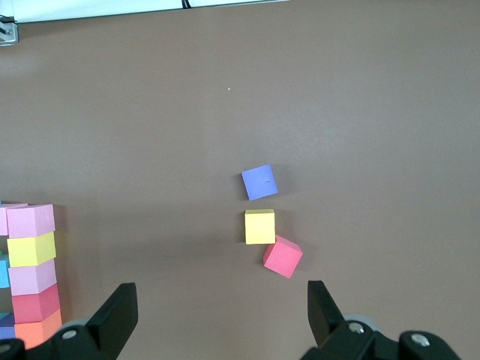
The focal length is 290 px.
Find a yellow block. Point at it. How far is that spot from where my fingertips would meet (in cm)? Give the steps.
Where the fingertips would meet: at (222, 286), depth ≈ 16.4 cm
Yellow block: at (259, 220), depth ≈ 58.6 cm
Forward = object depth - fingertip depth = 58.6 - 16.4 = 42.2 cm
Right of the fingertips ≈ 4.5 cm
Down from the fingertips ≈ 2.0 cm
Distance = √(forward² + right² + down²) = √(42.2² + 4.5² + 2.0²) = 42.5 cm
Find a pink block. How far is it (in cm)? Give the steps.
Pixel: (282, 255)
Edge pixels: (267, 248), (297, 264)
Apparent span = √((297 - 267)² + (264 - 248)²) = 34 px
Actual span ≈ 6.8 cm
Distance = focal length · actual span / apparent span = 290 · 6.8 / 34 = 58.0 cm
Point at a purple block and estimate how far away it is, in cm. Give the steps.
Pixel: (28, 280)
Edge pixels: (30, 266), (36, 293)
Apparent span = √((36 - 30)² + (293 - 266)²) = 28 px
Actual span ≈ 6.0 cm
Distance = focal length · actual span / apparent span = 290 · 6.0 / 28 = 62.1 cm
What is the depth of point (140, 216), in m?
0.657
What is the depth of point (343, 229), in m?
0.634
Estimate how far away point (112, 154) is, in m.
0.652
